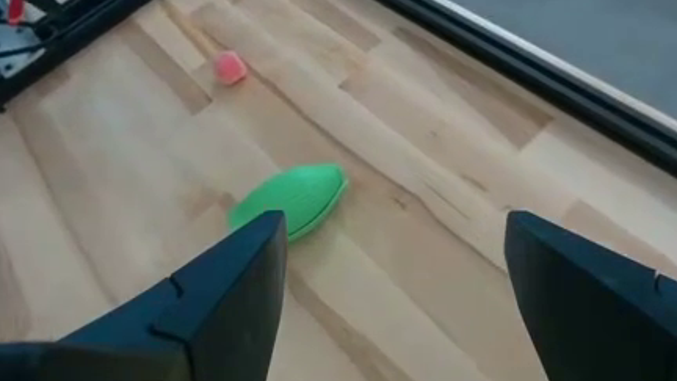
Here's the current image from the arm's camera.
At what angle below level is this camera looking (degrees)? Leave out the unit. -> 57
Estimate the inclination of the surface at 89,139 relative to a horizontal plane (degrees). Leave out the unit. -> 0
